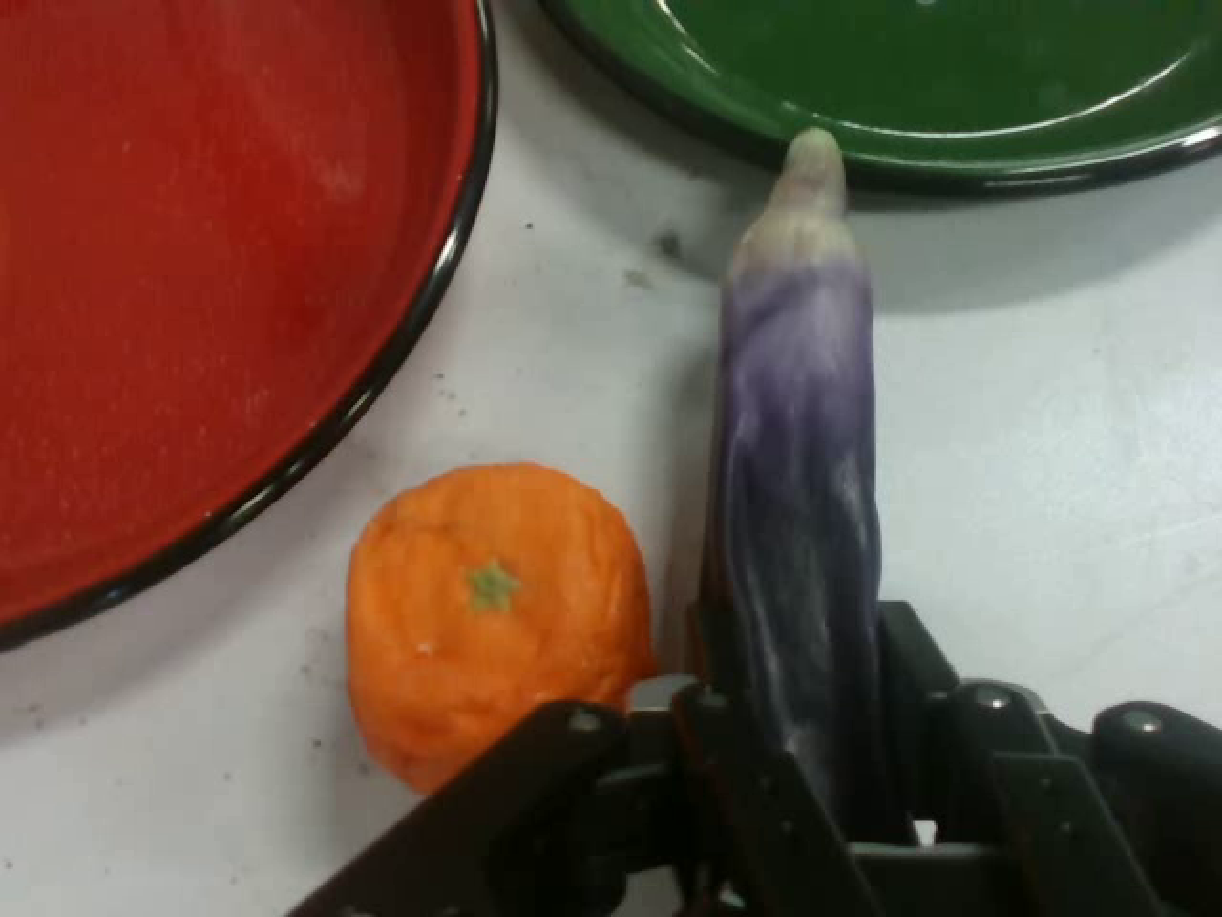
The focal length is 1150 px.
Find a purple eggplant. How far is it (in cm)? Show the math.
Pixel: (799, 476)
Endpoints: (710, 496), (872, 485)
Size in pixels = sqrt((872 - 710)^2 + (496 - 485)^2) = 162 px
Actual size ≈ 2.5 cm
Distance = focal length * actual size / size in pixels = 1150 * 2.5 / 162 = 17.7 cm
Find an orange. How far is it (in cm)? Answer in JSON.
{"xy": [497, 612], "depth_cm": 18.9}
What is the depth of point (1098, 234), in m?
0.254
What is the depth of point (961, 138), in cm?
26.3
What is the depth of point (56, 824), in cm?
23.0
